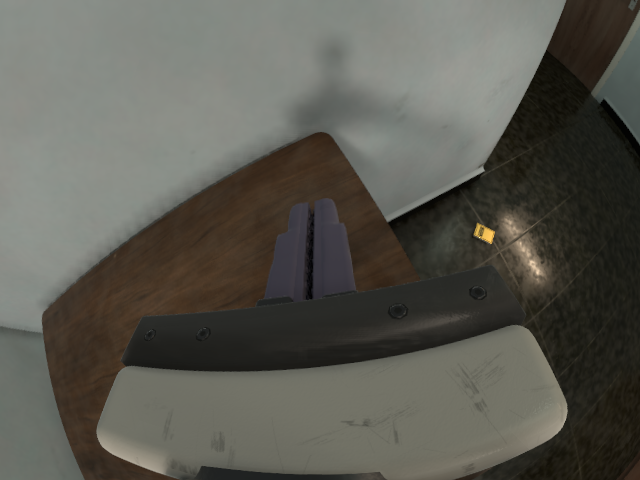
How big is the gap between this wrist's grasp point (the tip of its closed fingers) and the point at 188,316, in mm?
96

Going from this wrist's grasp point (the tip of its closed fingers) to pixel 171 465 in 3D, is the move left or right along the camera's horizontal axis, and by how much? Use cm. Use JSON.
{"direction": "left", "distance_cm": 2.8}

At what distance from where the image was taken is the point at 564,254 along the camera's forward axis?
93.7 centimetres

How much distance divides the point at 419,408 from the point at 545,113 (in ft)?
6.794

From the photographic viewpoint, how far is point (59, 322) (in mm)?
416

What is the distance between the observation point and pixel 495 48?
0.391 meters

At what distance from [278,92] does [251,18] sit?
128mm

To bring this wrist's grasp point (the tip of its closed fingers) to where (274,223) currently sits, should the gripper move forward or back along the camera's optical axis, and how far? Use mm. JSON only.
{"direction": "forward", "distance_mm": 238}

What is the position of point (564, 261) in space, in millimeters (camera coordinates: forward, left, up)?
(927, -1210, -106)

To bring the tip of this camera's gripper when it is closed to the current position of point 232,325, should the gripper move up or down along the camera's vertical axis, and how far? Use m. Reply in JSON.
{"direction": "down", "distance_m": 0.036}

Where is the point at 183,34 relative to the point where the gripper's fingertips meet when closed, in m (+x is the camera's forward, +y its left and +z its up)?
(0.056, 0.150, 0.215)

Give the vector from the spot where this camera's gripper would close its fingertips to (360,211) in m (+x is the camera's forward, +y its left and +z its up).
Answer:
(0.222, -0.060, 0.027)

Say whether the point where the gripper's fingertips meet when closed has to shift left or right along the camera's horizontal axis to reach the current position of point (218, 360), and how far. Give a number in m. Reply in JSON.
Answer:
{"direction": "left", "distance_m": 0.022}

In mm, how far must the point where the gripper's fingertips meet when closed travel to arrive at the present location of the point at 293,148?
313

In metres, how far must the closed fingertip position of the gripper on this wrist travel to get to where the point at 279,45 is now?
0.272

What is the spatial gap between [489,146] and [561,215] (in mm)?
659

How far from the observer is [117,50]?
0.178 metres

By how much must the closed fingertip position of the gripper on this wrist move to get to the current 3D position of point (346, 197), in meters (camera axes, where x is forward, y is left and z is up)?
(0.232, -0.041, 0.048)

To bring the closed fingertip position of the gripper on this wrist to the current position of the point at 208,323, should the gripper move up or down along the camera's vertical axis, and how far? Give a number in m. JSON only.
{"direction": "down", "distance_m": 0.037}

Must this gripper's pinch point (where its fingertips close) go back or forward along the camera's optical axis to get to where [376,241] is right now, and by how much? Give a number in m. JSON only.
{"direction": "forward", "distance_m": 0.205}
